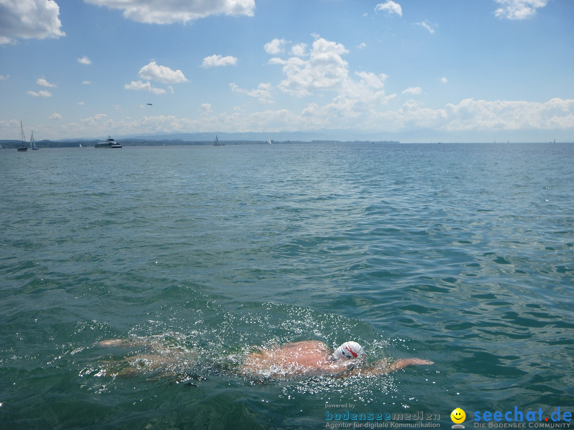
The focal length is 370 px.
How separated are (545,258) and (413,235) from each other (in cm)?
440

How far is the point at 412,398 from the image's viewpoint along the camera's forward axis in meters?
5.97

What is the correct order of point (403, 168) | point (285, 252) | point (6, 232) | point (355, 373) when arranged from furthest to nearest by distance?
1. point (403, 168)
2. point (6, 232)
3. point (285, 252)
4. point (355, 373)

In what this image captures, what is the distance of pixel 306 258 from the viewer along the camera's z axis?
40.8 feet

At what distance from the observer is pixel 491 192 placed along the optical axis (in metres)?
25.7

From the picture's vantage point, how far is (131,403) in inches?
232

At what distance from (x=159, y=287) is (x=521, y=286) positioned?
9.78 meters

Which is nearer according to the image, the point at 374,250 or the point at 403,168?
the point at 374,250

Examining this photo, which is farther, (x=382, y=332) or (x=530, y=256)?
(x=530, y=256)

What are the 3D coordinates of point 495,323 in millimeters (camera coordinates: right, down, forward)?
(4606, 2400, 8117)

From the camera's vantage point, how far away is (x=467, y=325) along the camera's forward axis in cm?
807

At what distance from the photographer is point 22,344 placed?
7.58 m

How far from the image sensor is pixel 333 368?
682 centimetres

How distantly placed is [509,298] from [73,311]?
1075 cm

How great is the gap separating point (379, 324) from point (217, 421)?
13.6 feet

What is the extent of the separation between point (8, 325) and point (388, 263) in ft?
33.3

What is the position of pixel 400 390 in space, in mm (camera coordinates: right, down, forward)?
(1912, 2960, 6195)

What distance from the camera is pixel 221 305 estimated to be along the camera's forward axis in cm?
920

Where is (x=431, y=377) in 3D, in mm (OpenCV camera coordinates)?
(2550, 2869, 6496)

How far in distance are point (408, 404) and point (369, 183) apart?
28360 millimetres

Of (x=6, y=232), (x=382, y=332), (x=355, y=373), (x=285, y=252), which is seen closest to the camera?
(x=355, y=373)

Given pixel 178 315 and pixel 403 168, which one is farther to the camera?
pixel 403 168

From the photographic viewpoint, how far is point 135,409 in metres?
5.77
